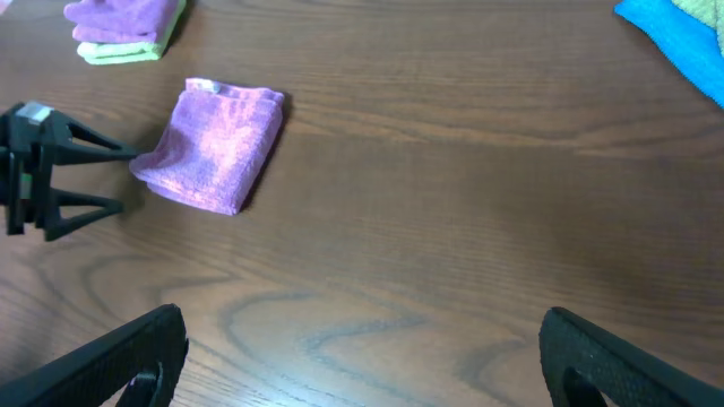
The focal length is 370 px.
With 10 centimetres more along my pointing direction, would I still be short of the purple cloth strip at (199, 169)? Answer: Yep.
In this picture, the purple cloth strip at (199, 169) is left of the gripper or right? Answer: Left.
